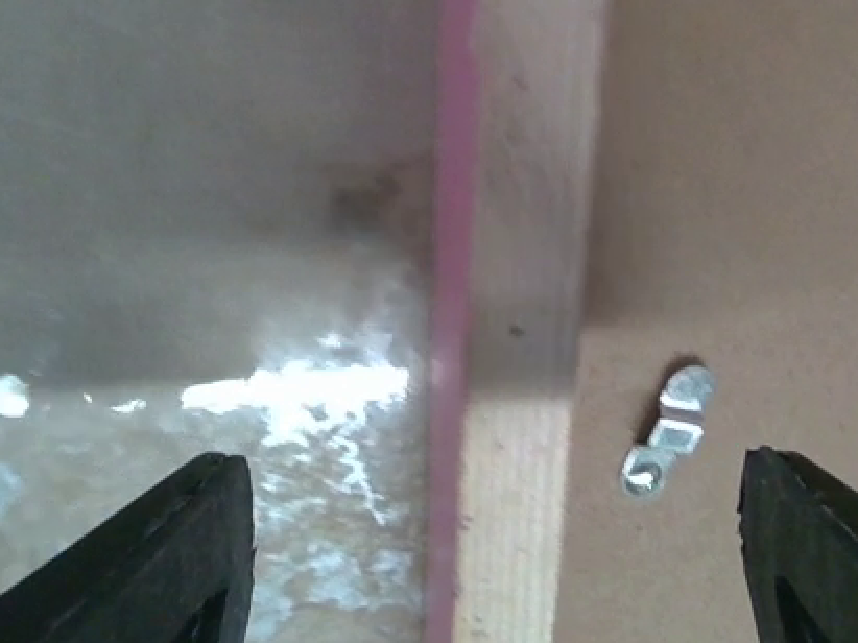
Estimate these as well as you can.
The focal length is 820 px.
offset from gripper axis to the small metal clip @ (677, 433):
1.2 inches to the right; 0.8 inches down.
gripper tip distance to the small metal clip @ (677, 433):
2.0 inches.
